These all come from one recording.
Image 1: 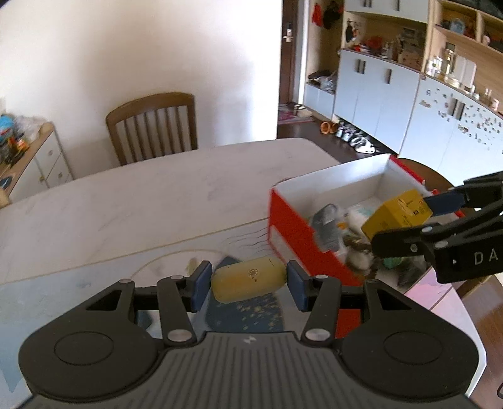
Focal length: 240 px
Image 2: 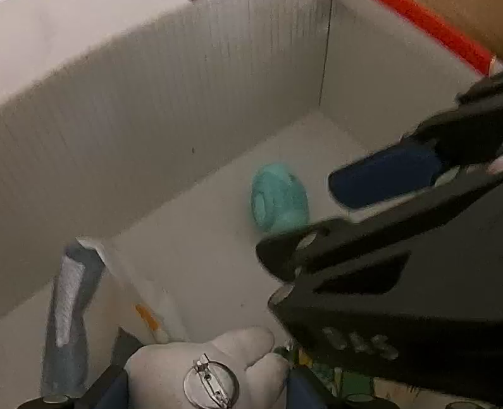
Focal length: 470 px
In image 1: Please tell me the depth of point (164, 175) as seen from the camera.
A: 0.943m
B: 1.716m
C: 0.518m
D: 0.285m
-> C
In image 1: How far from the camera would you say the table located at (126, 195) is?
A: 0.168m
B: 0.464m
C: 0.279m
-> B
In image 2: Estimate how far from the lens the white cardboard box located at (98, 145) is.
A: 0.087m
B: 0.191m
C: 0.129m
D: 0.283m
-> B
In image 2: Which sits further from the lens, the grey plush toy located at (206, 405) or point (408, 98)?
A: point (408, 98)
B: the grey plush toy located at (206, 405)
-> A
